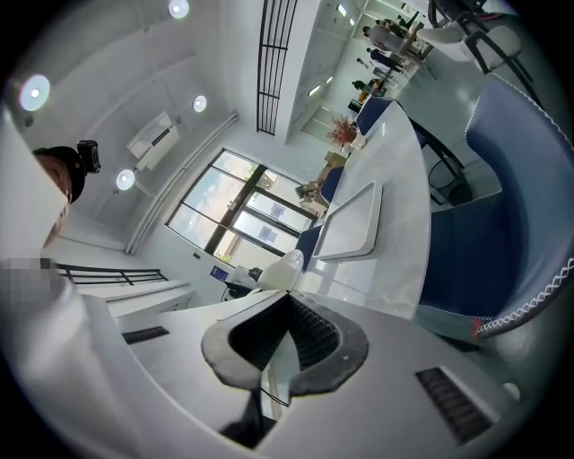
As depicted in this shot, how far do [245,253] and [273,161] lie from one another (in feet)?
10.076

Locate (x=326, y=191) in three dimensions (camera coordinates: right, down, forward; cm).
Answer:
(31.1, -25.9, 107.2)

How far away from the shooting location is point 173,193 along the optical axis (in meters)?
3.422

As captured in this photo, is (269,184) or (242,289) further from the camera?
(269,184)

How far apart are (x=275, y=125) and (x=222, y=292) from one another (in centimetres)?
535.6

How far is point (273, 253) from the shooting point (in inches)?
152.97

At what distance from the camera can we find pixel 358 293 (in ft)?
0.930

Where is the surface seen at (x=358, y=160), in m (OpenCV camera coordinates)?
(0.449, -0.403, 0.766)

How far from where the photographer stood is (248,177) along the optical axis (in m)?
4.345

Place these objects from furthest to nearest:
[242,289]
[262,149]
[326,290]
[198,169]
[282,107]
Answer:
[262,149], [198,169], [282,107], [242,289], [326,290]

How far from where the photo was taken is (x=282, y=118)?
12.075 feet

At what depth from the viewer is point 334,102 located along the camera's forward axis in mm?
4450

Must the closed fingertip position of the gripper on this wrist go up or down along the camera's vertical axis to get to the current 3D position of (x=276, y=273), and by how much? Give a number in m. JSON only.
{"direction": "down", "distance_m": 0.044}

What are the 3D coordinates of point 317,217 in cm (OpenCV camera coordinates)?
(95.1, -18.5, 437.2)

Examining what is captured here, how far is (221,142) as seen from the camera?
166.00 inches

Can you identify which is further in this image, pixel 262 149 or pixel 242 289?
pixel 262 149

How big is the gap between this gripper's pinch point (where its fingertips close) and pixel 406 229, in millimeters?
289

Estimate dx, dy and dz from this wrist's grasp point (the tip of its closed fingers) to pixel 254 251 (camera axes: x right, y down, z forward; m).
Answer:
(-0.965, 0.769, 3.694)

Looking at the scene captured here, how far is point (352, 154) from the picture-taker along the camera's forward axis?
946 mm

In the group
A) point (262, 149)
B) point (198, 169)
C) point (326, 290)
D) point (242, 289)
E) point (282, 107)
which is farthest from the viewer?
point (262, 149)

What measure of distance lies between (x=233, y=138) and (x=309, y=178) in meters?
3.168

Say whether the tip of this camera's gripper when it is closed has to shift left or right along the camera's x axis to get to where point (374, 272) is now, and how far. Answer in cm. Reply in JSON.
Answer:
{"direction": "right", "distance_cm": 20.5}

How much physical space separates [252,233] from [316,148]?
3.861 metres

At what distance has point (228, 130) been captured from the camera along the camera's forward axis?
4321 mm

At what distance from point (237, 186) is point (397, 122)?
173.80 inches

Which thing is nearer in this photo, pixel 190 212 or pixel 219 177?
pixel 190 212

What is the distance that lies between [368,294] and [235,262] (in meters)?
3.868
